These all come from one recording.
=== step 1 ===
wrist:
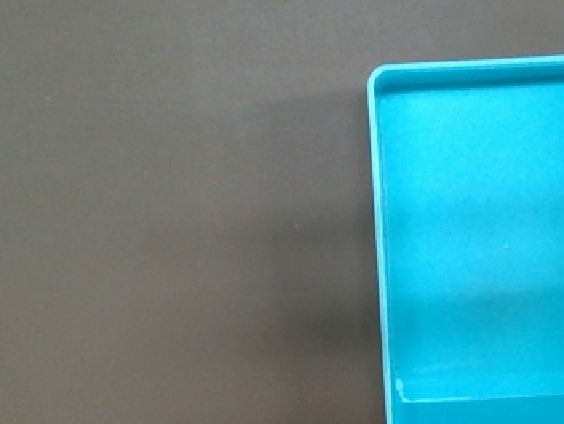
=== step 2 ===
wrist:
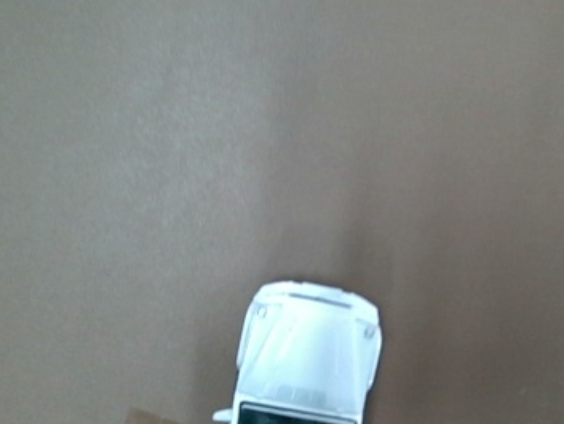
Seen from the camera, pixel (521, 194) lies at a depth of 9.6 inches.
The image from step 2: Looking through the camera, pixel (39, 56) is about 10.0 inches away.
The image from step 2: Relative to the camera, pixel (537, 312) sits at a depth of 9.7 inches.
